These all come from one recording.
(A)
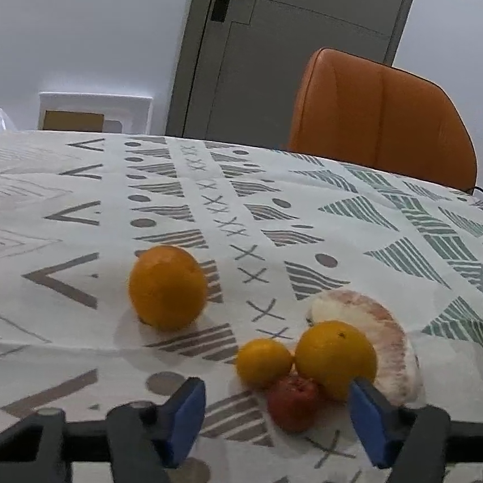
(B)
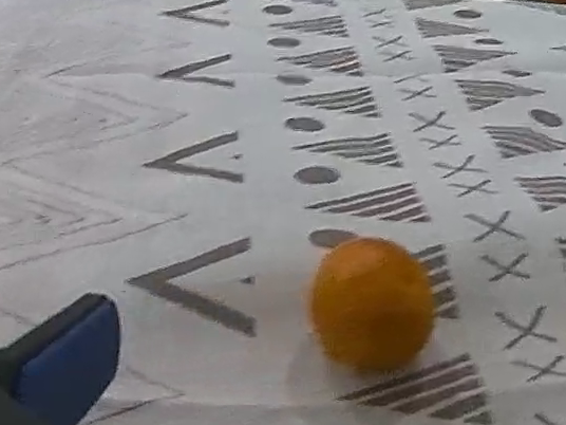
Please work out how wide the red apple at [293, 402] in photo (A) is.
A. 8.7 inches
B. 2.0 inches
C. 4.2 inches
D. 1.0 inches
D
